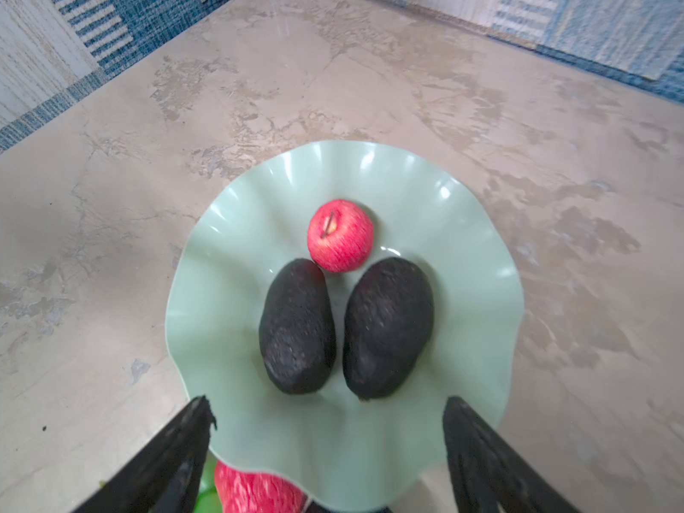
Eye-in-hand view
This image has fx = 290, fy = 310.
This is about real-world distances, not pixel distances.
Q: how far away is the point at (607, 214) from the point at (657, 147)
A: 10.1 cm
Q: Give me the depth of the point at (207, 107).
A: 36.7 cm
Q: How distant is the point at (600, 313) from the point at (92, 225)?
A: 48.1 cm
